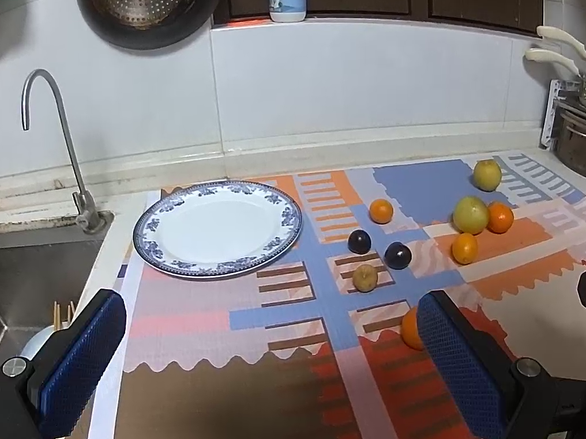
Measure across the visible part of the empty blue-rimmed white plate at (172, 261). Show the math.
Real span ≈ 21.5 cm
Opposite edges: (133, 243), (302, 217)
Span in the image = √((302 − 133)² + (243 − 217)²) = 171 px
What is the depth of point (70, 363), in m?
0.070
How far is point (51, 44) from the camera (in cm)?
44.9
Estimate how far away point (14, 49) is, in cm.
43.8
